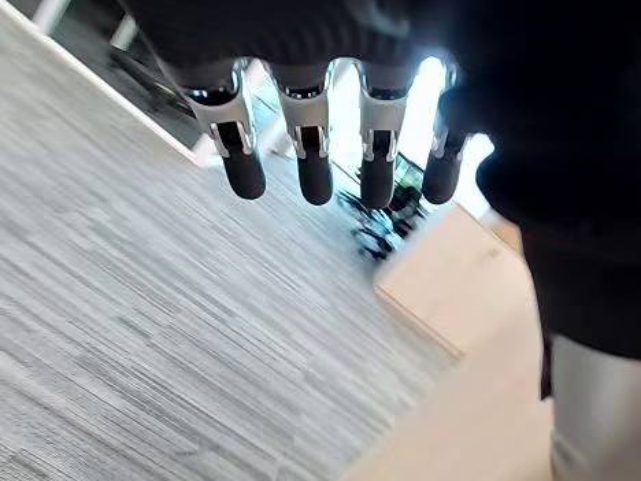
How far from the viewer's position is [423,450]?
2.642 ft

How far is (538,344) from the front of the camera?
2.433 ft

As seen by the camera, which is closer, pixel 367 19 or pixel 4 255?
pixel 367 19

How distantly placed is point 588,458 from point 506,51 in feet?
0.647

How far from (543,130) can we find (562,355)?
7.4 cm

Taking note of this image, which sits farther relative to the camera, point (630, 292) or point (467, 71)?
point (630, 292)

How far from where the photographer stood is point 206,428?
1057 millimetres

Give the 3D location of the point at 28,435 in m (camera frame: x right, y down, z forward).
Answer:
(-0.517, 0.348, 0.770)

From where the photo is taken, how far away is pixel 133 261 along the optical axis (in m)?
1.474

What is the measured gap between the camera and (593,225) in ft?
0.189

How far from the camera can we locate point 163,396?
3.469ft

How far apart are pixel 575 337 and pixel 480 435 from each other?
71.1cm

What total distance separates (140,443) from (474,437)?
2.276ft

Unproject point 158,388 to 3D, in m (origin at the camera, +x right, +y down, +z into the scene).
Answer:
(-0.406, 0.375, 1.071)

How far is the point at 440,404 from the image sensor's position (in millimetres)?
888

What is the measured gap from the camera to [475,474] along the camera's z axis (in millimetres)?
619

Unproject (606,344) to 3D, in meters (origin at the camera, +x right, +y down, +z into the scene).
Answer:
(0.068, 0.025, 0.091)

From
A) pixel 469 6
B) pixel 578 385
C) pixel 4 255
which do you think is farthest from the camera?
pixel 4 255

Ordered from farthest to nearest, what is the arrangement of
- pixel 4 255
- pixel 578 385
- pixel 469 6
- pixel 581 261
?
pixel 4 255 → pixel 578 385 → pixel 581 261 → pixel 469 6

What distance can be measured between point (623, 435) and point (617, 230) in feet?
0.300

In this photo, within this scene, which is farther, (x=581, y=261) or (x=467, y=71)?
(x=581, y=261)

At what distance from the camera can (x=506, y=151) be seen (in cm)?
6.0

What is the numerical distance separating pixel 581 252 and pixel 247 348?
4.886ft
